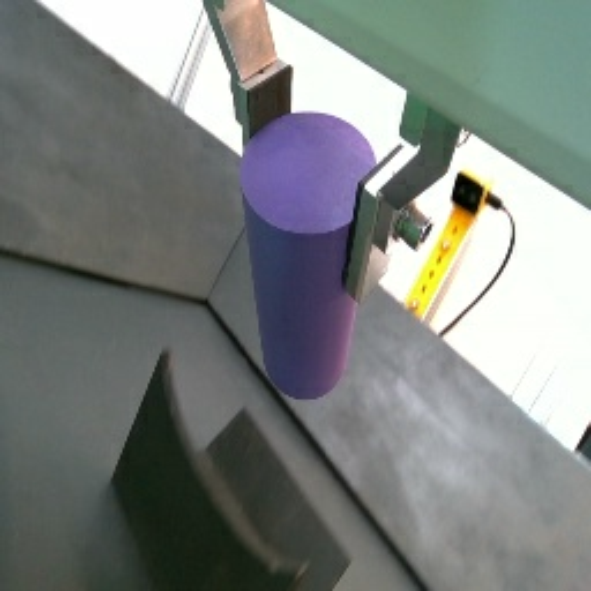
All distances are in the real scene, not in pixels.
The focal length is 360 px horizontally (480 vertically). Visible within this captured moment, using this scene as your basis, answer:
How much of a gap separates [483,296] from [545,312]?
7.8 cm

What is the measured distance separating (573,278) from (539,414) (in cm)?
14.8

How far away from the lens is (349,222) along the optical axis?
0.380ft

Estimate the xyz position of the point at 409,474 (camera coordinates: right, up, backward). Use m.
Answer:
(0.126, -0.137, -0.374)

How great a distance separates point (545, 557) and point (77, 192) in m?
0.531

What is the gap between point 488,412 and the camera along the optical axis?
0.408 metres

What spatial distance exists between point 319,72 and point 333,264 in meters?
0.678

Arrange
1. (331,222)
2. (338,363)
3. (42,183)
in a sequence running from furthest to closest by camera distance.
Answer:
1. (42,183)
2. (338,363)
3. (331,222)

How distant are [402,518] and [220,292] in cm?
31.9

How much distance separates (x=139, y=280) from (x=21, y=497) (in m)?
0.262

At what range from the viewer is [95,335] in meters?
0.321

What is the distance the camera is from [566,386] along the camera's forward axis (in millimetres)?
458

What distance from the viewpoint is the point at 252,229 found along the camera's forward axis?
0.413 feet

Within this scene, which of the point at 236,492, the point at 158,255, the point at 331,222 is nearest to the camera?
the point at 331,222

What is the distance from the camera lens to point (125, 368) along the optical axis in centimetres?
31.3

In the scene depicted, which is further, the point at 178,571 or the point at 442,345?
the point at 442,345

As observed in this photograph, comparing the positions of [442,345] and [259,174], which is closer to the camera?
[259,174]

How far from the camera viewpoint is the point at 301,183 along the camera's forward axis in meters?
0.124

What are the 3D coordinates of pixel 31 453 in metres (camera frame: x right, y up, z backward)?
(-0.148, -0.067, -0.206)

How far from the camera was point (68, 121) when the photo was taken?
0.379 metres

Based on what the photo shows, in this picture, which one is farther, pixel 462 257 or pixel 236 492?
pixel 462 257

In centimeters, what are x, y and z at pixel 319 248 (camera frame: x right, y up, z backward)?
(1.0, 1.2, -11.7)

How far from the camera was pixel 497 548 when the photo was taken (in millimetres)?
335
